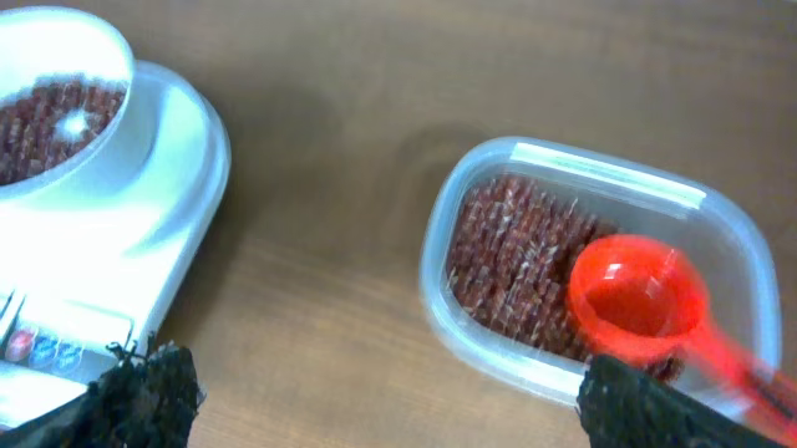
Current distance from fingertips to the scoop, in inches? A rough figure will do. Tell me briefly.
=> Something like 7 inches.
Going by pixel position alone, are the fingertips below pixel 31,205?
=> Yes.
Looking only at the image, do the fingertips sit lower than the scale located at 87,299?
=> Yes.
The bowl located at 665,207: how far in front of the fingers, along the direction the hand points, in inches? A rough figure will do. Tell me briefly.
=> 5 inches forward.
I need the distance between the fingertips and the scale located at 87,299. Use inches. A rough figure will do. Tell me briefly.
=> 9 inches from the fingertips.
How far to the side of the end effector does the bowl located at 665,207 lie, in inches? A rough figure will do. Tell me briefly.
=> 6 inches to the right, more or less.
